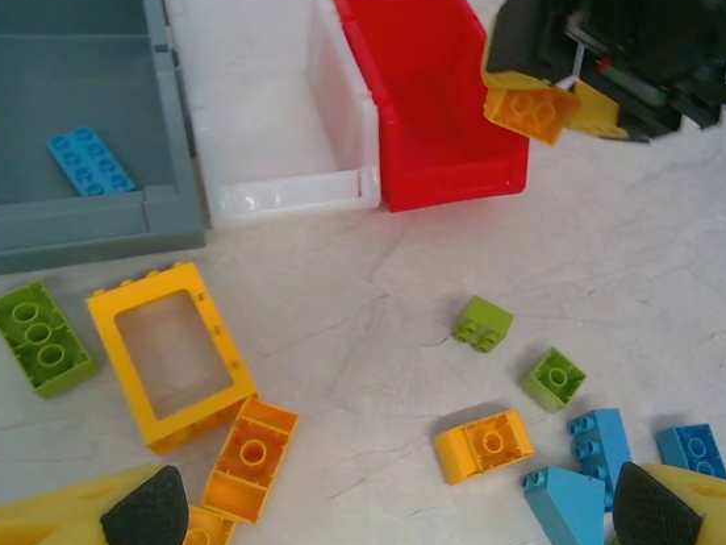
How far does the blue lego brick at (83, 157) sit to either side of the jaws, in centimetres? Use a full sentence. The sideways correction needed to align the end effector with the blue lego brick at (83, 157) is 21.3 cm to the left.
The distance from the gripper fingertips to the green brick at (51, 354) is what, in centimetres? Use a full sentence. The gap from the gripper tips to the green brick at (51, 354) is around 28.5 cm.
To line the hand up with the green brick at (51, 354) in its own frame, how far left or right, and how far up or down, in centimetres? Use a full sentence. To center the green brick at (51, 354) on the tool axis, the gripper moves 19.9 cm to the left and 8.7 cm down.
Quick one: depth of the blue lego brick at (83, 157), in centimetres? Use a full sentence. The camera is separated from the blue lego brick at (83, 157) by 34.9 cm.
